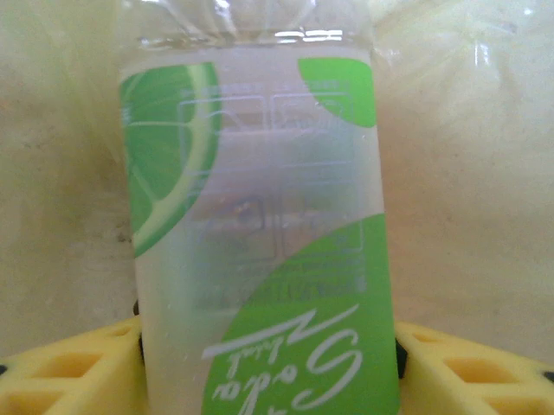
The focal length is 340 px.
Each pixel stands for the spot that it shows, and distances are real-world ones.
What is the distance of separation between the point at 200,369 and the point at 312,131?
52 millimetres

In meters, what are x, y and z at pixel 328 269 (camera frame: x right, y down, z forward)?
(0.012, 0.012, 0.069)

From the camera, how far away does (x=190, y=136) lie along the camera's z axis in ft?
0.221

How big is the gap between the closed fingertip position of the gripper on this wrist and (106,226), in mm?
234

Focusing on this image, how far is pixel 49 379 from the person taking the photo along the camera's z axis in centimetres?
6.0

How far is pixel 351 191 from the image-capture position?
71 mm

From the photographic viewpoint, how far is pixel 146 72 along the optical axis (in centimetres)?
6.8

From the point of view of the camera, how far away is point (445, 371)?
64 millimetres

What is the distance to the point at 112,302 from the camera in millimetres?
283

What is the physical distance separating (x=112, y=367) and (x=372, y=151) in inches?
2.70

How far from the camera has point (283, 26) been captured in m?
0.071

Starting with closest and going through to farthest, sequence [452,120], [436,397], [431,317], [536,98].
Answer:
[436,397] < [536,98] < [452,120] < [431,317]

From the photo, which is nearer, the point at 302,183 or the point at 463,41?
the point at 302,183

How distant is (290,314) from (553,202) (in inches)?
4.09

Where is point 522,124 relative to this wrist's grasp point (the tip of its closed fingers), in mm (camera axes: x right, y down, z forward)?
(81, -63, 17)

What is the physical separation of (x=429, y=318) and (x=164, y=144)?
0.149 meters

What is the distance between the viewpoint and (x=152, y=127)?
6.8 centimetres

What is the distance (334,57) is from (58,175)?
0.662 feet

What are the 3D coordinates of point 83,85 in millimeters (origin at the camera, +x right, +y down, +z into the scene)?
(-96, -64, 173)

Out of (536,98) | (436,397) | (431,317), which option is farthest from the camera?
(431,317)

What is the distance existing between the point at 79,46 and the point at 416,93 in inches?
5.79

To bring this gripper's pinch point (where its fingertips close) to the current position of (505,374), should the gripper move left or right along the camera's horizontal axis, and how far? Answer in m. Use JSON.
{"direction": "right", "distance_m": 0.044}

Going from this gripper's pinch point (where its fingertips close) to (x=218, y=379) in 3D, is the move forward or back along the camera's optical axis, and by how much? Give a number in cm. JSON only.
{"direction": "back", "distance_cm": 2.8}

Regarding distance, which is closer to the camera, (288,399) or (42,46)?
(288,399)

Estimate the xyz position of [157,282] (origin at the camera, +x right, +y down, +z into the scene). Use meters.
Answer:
(-0.023, 0.014, 0.068)

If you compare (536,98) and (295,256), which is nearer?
(295,256)

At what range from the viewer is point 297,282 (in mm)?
68
